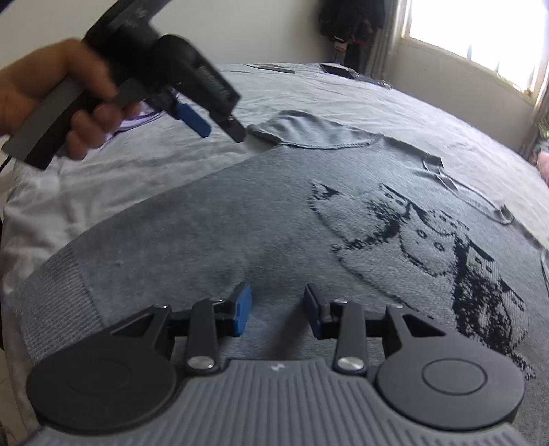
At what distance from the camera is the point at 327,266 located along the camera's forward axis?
18.0cm

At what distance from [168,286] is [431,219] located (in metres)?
0.261

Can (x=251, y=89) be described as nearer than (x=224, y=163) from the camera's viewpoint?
No

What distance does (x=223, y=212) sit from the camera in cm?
21.6

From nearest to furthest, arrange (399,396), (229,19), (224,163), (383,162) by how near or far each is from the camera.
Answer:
(399,396) → (224,163) → (383,162) → (229,19)

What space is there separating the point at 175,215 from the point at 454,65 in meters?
2.589

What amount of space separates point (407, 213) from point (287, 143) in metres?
0.173

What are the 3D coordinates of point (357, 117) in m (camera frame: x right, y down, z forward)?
(0.184, -0.250, 0.515)

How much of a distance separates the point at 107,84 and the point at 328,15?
7.962ft

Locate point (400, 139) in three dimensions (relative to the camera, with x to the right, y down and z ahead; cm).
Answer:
(25.1, -17.9, 44.7)

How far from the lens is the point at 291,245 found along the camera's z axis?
0.630ft

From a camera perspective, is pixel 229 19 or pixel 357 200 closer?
pixel 357 200

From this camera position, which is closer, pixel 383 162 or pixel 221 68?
pixel 383 162

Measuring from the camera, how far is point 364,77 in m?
1.280

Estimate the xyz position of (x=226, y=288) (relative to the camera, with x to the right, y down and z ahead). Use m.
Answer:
(-0.031, 0.038, 0.159)

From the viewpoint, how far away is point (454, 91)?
1.635 metres

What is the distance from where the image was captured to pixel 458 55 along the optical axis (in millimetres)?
1440

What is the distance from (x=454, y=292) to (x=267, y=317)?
15.5 centimetres

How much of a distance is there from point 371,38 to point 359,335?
104.84 inches

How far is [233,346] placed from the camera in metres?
0.128

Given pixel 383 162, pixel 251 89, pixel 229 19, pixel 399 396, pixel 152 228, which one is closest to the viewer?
pixel 399 396

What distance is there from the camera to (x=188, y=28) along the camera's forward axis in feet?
3.900

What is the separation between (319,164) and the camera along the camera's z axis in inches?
11.67
